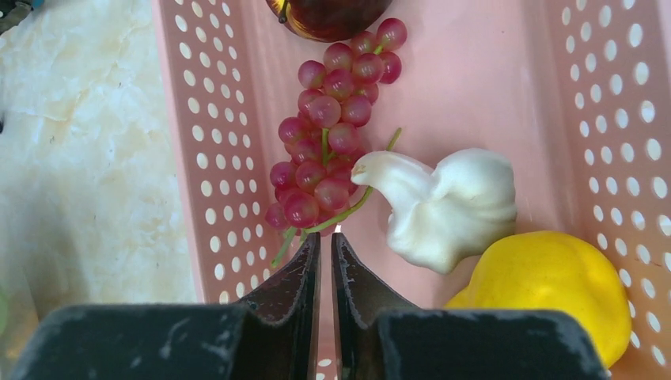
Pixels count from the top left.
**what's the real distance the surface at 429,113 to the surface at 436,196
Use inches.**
2.5

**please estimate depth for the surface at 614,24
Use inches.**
5.7

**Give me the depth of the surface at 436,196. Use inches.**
7.2

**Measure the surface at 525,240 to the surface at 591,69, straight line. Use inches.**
3.5

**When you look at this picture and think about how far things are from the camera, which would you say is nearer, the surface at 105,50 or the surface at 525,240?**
surface at 525,240

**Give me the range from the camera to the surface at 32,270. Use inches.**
12.3

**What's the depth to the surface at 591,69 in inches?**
6.4

